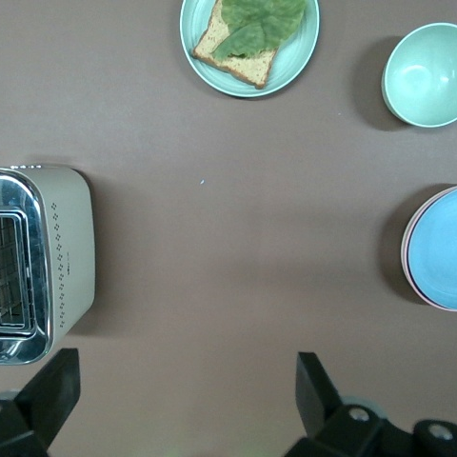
How far ahead of your fingertips is the toaster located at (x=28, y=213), counting only the way the gripper faces? 27.0 centimetres
If the end effector should aim straight at the toaster, what in-plane move is needed? left: 20.4 centimetres, up: 6.1 centimetres
